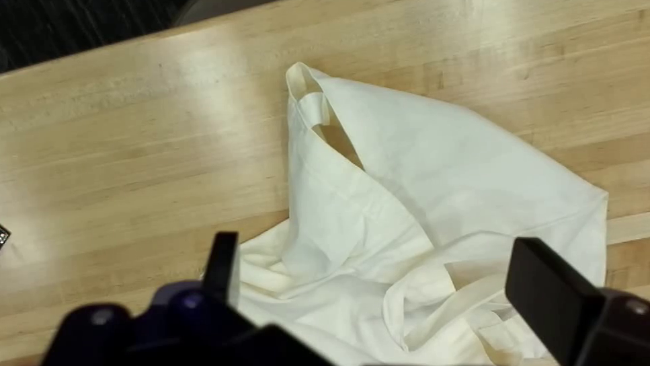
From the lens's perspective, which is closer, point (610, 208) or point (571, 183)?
point (571, 183)

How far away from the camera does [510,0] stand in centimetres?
42.3

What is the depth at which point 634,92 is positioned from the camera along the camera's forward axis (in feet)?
1.48

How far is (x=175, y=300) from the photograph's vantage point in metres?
0.11

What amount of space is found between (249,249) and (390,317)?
149mm

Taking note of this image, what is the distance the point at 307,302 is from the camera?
455mm

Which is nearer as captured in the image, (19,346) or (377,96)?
(377,96)

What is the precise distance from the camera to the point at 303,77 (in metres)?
0.42

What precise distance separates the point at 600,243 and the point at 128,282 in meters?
0.45

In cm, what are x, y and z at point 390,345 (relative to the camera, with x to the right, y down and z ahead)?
(6.2, 15.4, 46.8)

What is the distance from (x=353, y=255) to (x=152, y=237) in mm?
203

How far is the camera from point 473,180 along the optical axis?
1.429 ft

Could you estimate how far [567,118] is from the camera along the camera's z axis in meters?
0.45

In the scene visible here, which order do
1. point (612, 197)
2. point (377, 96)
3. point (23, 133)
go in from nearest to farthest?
point (377, 96) → point (23, 133) → point (612, 197)

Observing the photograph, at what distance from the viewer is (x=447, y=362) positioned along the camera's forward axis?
1.564 feet

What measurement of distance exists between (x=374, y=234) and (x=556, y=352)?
0.868 ft

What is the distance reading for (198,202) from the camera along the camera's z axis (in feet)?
1.52

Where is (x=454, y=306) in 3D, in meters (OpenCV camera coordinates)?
(0.110, 0.105, 0.425)

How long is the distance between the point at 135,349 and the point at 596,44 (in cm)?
45.4

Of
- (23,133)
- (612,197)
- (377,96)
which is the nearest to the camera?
(377,96)

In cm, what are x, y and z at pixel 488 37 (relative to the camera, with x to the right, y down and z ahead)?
(13.6, -12.2, 43.0)

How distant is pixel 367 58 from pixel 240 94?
114 millimetres

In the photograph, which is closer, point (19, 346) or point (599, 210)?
point (599, 210)
